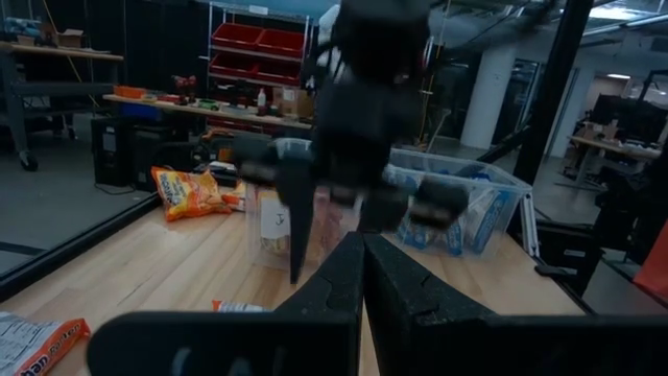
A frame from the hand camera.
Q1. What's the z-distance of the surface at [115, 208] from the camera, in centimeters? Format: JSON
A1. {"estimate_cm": 252.6}

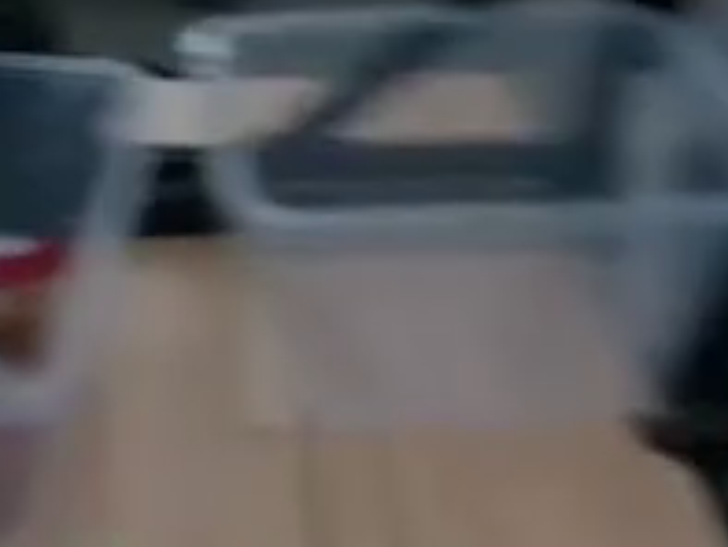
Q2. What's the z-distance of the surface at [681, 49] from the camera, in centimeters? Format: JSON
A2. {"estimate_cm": 70.2}

